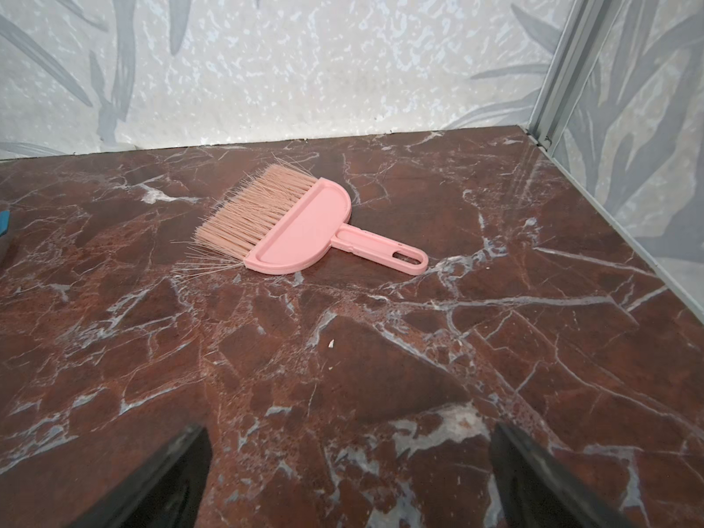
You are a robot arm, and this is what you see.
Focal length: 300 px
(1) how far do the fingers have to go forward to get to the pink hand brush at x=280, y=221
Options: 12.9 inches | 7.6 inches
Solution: 7.6 inches
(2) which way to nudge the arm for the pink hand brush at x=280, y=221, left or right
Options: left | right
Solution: left
